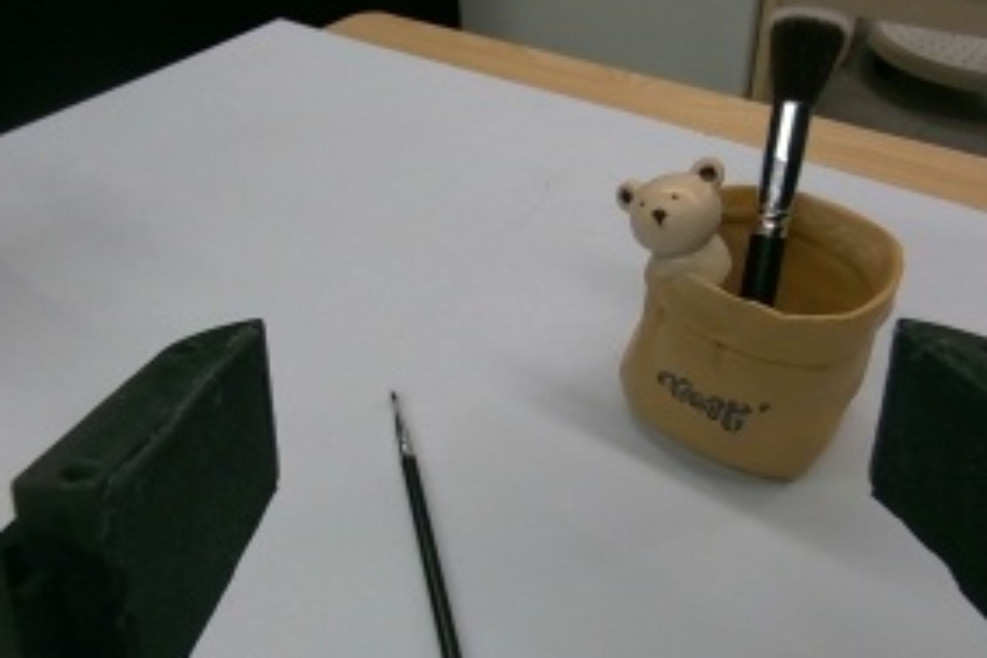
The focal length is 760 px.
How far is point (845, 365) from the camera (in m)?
0.23
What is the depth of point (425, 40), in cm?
64.9
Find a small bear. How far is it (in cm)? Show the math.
Pixel: (673, 208)
Opposite edges: (669, 172), (677, 273)
Apparent size = sqrt((677 - 669)^2 + (273 - 172)^2) = 101 px
Physical size: about 3.1 cm
Distance = focal length * physical size / apparent size = 760 * 3.1 / 101 = 23.3 cm
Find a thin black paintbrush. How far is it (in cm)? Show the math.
Pixel: (810, 29)
Opposite edges: (742, 272), (816, 9)
Apparent size = sqrt((816 - 742)^2 + (272 - 9)^2) = 273 px
Physical size: about 8.9 cm
Distance = focal length * physical size / apparent size = 760 * 8.9 / 273 = 24.8 cm
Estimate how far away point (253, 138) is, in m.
0.49
